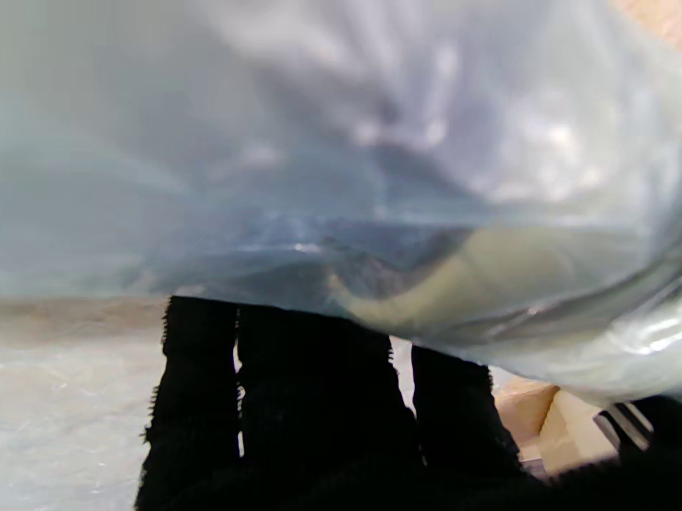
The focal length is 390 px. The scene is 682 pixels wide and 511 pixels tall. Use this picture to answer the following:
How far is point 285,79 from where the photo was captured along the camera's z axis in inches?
3.86

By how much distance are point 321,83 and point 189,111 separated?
3.4 cm

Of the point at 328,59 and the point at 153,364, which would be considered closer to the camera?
the point at 328,59

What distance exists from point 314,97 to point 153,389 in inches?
6.68

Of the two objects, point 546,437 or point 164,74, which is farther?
point 546,437

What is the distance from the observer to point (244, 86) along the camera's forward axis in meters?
0.098

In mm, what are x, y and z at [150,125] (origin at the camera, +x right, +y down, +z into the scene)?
(-48, -33, 102)

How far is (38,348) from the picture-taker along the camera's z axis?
0.158 meters

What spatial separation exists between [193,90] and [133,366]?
13.5 cm

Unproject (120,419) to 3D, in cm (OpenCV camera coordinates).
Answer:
(-11.7, 8.7, 21.2)

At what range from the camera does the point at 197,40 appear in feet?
0.302

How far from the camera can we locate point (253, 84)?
3.86 inches

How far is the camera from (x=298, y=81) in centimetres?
9.9

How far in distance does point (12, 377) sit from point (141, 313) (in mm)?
65

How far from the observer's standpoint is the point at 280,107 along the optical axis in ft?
0.332

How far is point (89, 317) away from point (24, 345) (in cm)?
2.9

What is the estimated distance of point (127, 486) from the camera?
11.01 inches

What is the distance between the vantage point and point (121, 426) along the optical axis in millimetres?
219

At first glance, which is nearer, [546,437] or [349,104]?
[349,104]

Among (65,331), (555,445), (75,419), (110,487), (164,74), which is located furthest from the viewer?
(555,445)

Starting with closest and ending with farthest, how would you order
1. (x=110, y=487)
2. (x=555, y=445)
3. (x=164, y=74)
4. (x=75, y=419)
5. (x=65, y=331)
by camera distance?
(x=164, y=74) < (x=65, y=331) < (x=75, y=419) < (x=110, y=487) < (x=555, y=445)

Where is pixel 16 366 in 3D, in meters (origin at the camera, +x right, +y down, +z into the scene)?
(-0.130, 0.045, 0.163)

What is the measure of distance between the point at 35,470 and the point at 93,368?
118 mm
